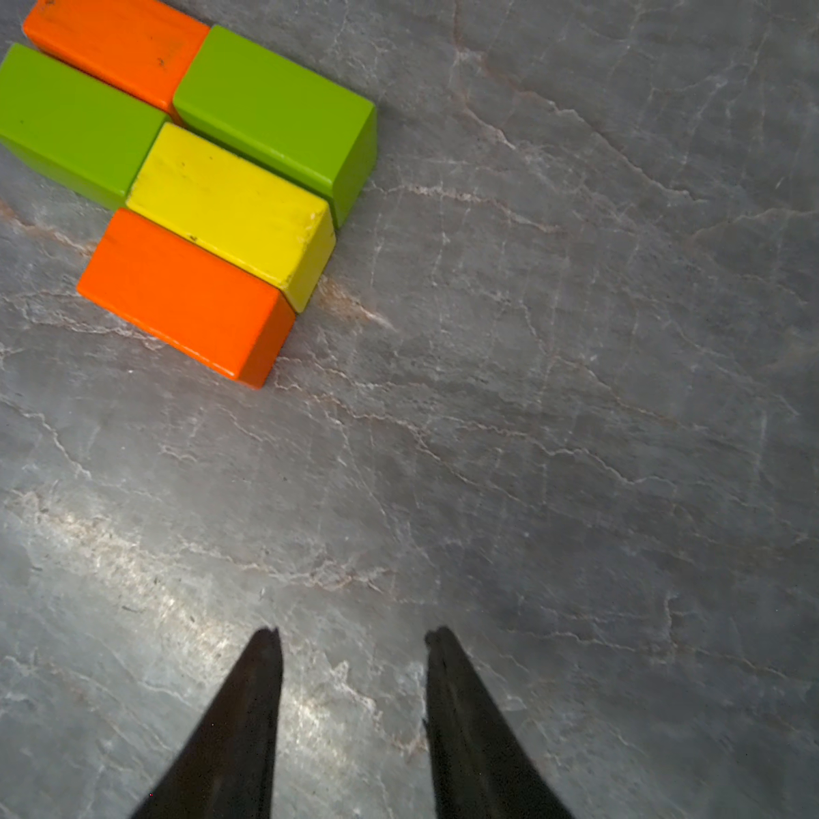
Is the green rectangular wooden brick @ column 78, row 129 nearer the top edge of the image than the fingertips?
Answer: Yes.
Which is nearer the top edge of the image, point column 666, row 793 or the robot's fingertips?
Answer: The robot's fingertips.
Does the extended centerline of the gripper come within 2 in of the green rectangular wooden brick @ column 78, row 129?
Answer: No.
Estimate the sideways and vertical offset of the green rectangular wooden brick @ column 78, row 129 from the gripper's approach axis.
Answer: 3.5 in to the left and 3.7 in up.
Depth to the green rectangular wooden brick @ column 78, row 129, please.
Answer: 5.9 in.
